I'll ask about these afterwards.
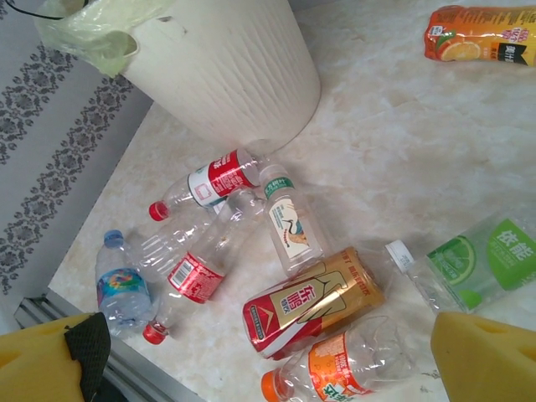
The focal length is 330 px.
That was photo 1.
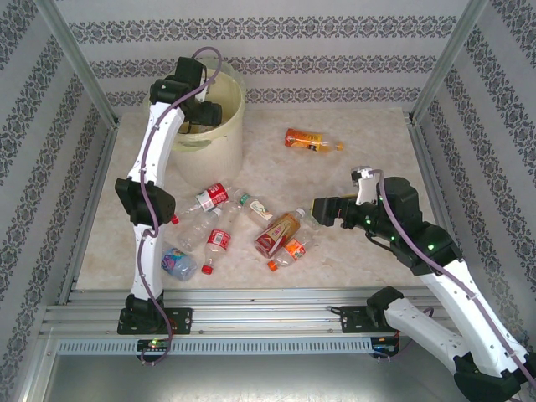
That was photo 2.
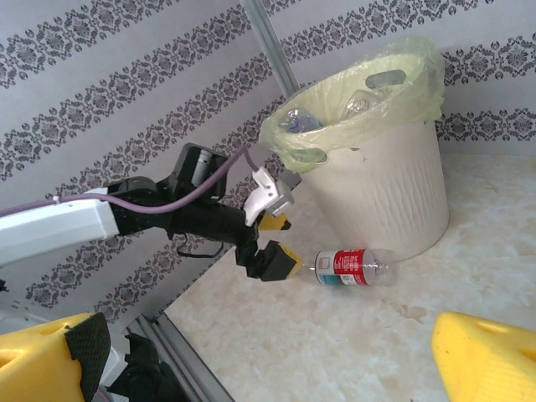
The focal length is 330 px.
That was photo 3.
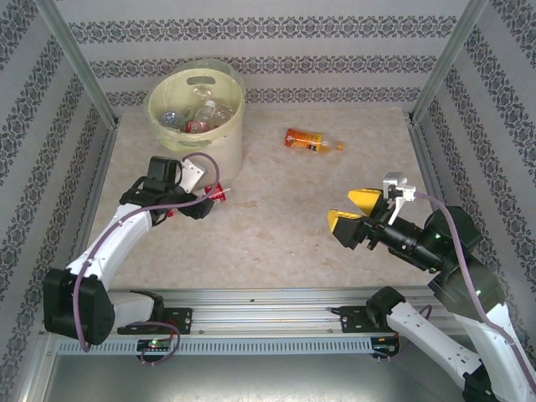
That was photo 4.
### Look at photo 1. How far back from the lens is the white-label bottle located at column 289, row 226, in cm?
37.9

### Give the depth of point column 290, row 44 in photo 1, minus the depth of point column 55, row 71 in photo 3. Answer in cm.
-23.4

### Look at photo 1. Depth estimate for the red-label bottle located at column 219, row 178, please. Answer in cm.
47.8

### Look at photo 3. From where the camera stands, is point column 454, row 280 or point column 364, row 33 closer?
point column 454, row 280

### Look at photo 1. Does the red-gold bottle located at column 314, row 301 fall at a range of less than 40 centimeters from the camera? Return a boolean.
True

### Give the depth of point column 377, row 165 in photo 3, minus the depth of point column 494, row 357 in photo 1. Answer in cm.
41.1

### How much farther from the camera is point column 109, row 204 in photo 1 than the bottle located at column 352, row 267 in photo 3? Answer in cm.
14.5

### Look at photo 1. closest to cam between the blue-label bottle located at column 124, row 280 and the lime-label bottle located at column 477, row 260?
lime-label bottle

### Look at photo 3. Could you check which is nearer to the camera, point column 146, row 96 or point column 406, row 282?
point column 406, row 282

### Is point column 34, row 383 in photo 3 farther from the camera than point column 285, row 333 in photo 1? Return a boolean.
False

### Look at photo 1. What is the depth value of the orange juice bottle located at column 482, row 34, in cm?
37.4

